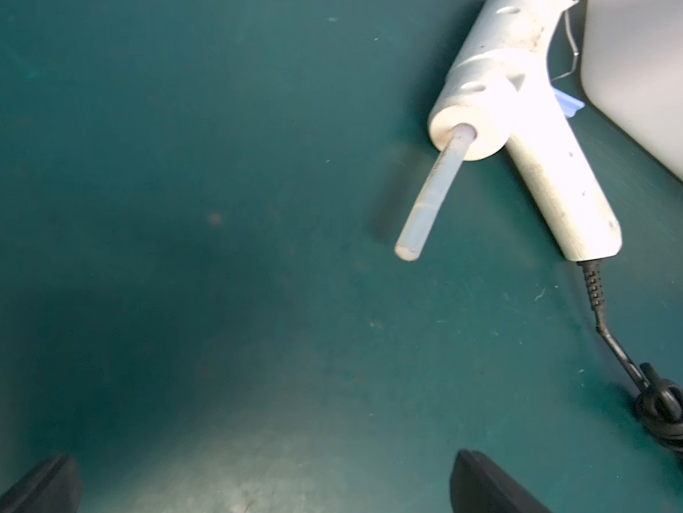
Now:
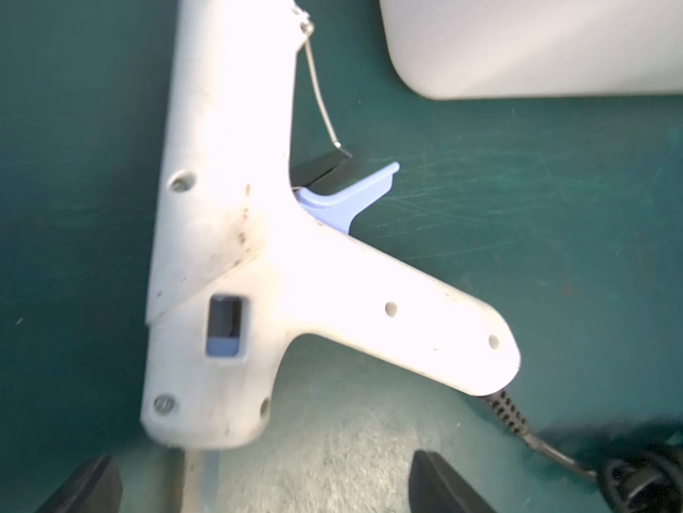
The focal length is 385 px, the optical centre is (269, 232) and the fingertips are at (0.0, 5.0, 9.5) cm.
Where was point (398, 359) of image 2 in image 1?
[556, 191]
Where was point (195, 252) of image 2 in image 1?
[513, 34]
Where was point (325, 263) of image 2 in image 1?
[549, 108]
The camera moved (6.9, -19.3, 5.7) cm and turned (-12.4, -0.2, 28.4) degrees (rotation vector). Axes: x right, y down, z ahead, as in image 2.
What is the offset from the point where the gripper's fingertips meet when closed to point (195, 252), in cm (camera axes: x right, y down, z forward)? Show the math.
In image 1: (513, 34)
Lens distortion: small
Corrected for the turn = (513, 34) rotated by (12.4, 0.2, -28.4) degrees = (391, -204)
Parallax in y = -204 - 252 = -456 px
Pixels from centre = -204 - 232 = -436 px
Depth = (focal length * move down - pixels from centre * move ahead) / parallax = (385 * (-19.3) - (-436) * 5.7) / (-456) = (-7430.5 - (-2485.2)) / (-456) = -4945.3 / (-456) = 10.8 cm
Right of the camera = (x - centre x) * depth / focal length = (195 - 269) * 10.8 / 385 = -2.1 cm
Down from the camera = (y - centre y) * depth / focal length = (252 - 232) * 10.8 / 385 = 0.6 cm
Offset = (right, down, depth) - fingertips = (-2.1, 0.6, 10.8) - (0.0, 5.0, 9.5) = (-2.1, -4.4, 1.3) cm
Is that point where the fingertips would close? no
